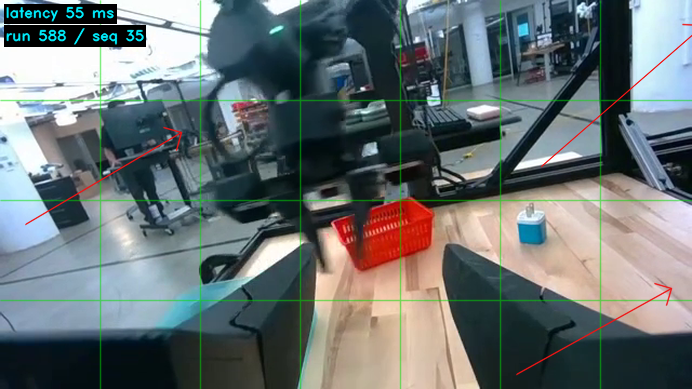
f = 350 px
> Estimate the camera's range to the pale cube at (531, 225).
50.7 cm.
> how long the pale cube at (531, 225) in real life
6.0 cm.
